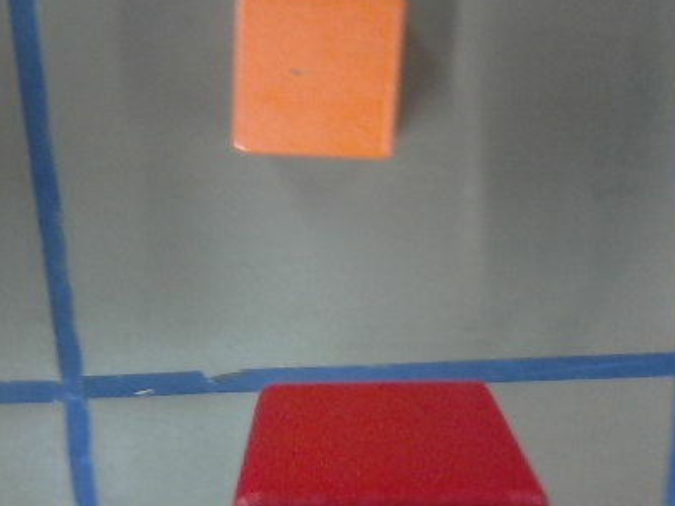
**how far is the surface at (316, 361) from the surface at (502, 232) in real life
Report lengths in centimeters. Answer in JSON.**
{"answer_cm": 9}

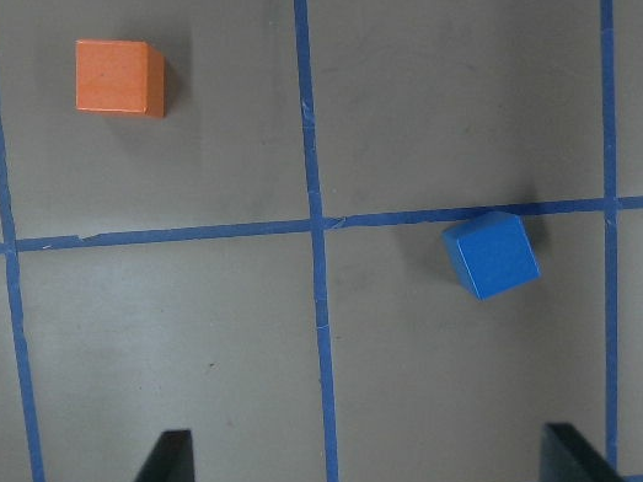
**how far is the surface at (199, 321) from the surface at (520, 36) in real life
Report lengths in centimeters. Answer in JSON.**
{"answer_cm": 34}

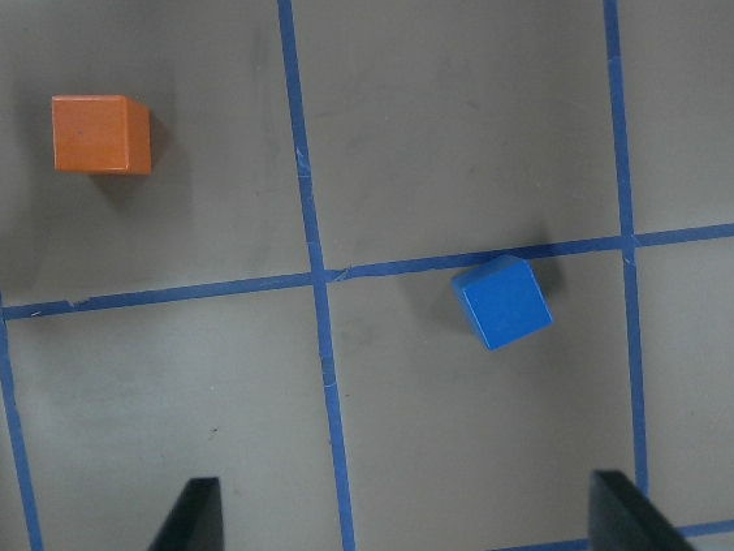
**how far is the surface at (133, 426) from the surface at (571, 42) in real life
Report lengths in centimeters. Answer in JSON.**
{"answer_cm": 44}

